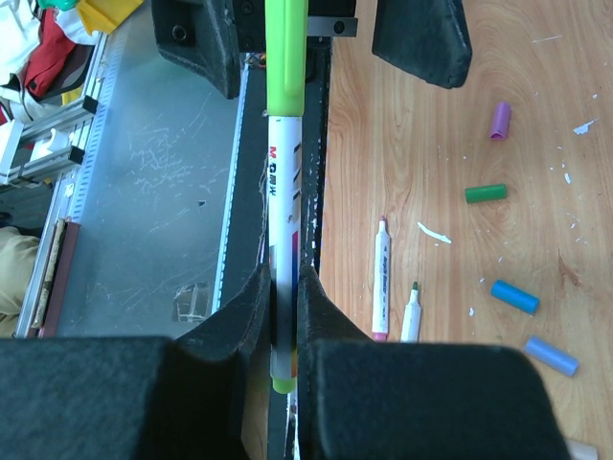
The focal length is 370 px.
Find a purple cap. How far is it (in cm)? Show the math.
Pixel: (499, 131)
Opposite edges: (498, 139), (503, 102)
Span in pixels = √((503 - 498)² + (139 - 102)²) = 37 px
Physical span ≈ 3.3 cm
Distance from the camera = focal length · physical span / span in pixels = 370 · 3.3 / 37 = 33.0 cm
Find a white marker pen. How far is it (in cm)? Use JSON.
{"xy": [381, 241], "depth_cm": 33.5}
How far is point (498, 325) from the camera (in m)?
0.278
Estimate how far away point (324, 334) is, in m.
0.081
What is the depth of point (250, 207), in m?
0.437
